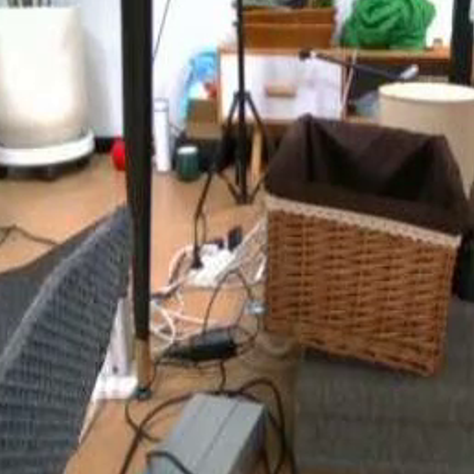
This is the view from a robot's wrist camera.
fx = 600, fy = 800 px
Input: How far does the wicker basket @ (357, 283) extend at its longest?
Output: 28.6 centimeters
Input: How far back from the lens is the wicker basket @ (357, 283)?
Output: 93.2 centimeters
